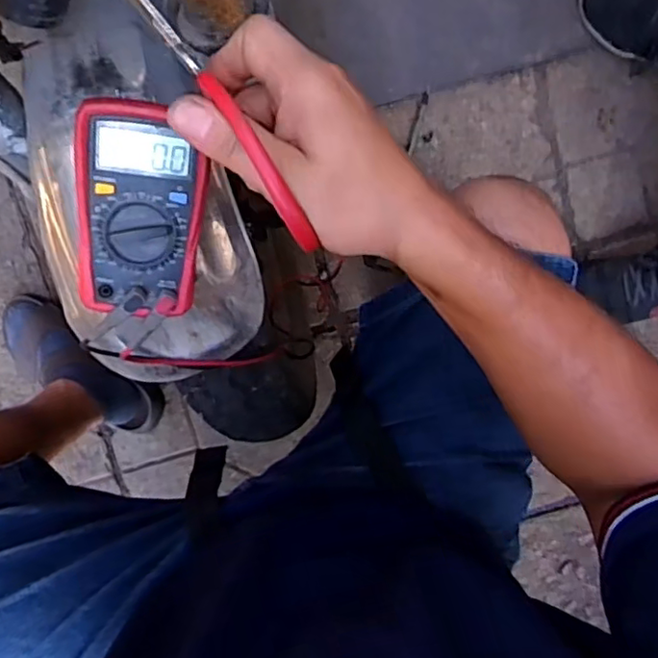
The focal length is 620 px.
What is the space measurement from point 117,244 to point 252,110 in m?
0.126

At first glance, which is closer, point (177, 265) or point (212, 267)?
point (177, 265)

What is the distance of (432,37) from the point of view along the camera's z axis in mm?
938

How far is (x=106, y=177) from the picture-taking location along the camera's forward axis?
365mm

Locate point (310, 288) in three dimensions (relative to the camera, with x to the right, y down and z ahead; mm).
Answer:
(-29, -62, 939)

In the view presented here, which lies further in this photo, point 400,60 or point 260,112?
point 400,60

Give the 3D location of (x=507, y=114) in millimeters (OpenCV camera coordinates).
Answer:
(283, -340, 978)

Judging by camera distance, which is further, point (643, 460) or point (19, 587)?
point (19, 587)

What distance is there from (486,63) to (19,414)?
827 mm

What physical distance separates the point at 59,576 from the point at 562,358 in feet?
1.409

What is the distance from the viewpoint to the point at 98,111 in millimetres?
351

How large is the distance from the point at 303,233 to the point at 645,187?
0.915 metres

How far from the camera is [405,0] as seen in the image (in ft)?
3.020

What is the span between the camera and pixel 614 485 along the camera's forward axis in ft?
1.189

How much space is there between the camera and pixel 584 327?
1.093 ft

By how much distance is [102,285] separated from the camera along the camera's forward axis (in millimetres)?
390

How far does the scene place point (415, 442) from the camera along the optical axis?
1.693 ft

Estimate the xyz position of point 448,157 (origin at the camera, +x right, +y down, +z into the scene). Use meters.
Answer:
(0.190, -0.272, 0.977)

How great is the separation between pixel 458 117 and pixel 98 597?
0.822 m

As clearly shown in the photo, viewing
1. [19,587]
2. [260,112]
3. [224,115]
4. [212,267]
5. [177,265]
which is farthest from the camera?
[19,587]

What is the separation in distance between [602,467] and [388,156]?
0.725 ft

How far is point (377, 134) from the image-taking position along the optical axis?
29.3cm

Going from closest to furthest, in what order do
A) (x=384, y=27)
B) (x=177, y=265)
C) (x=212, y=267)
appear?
(x=177, y=265) < (x=212, y=267) < (x=384, y=27)
